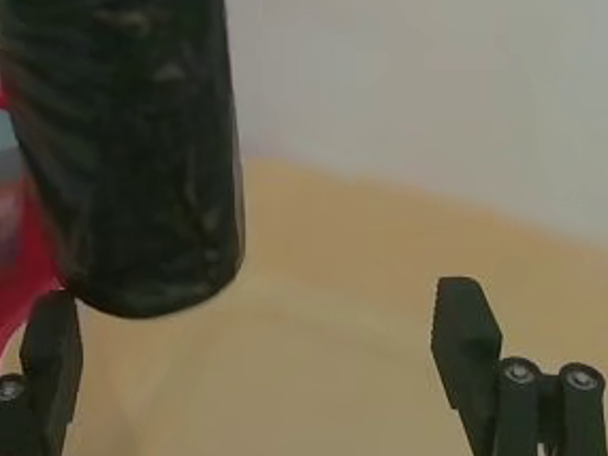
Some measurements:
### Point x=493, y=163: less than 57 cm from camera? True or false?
True.

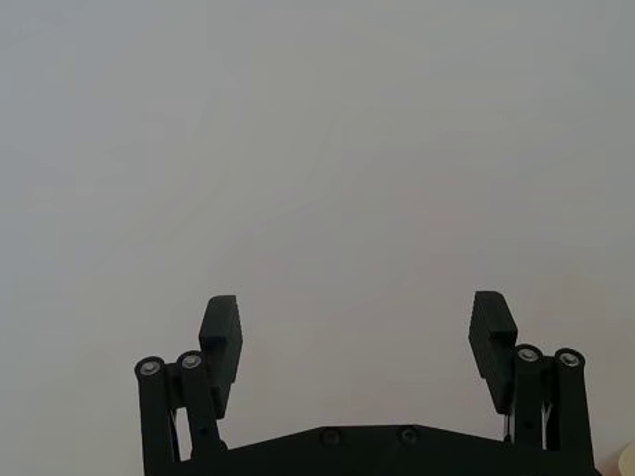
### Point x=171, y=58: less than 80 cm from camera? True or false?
True.

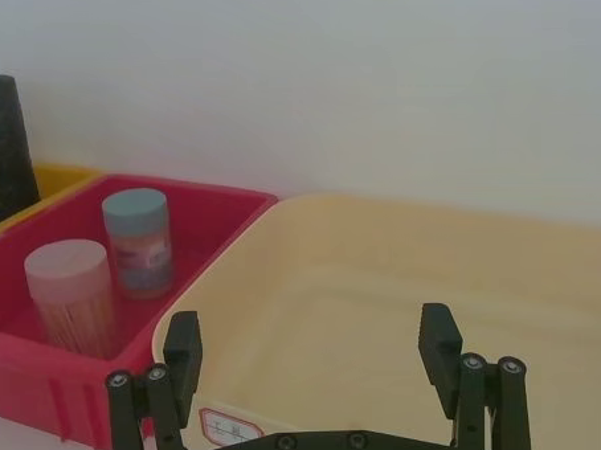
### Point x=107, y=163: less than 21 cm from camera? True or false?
False.

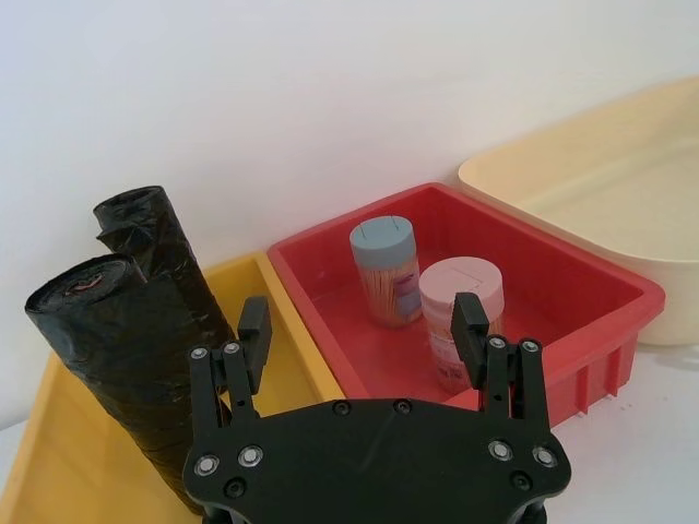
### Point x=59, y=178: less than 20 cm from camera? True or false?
False.

